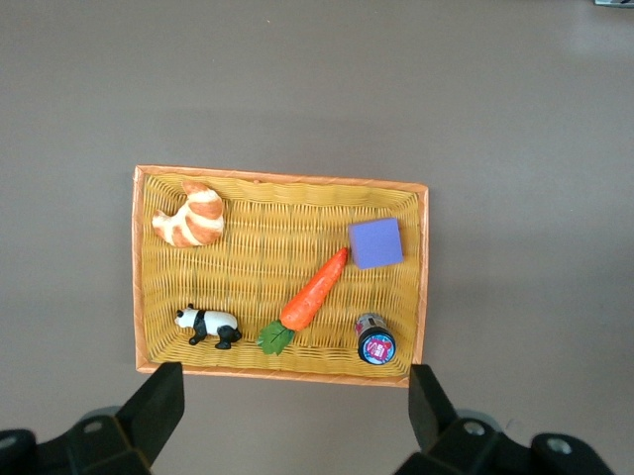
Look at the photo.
**Question:** 11 cm: is the small jar at pixel (377, 343) wider than that? Reply YES or NO.
**Answer:** NO.

**Question:** Distance of the croissant at pixel (196, 225) from the lens?
**Answer:** ~52.0 cm.

**Question:** width check, the blue block at pixel (374, 239) vs 3 cm: is it wider
Reply YES or NO.
**Answer:** YES.

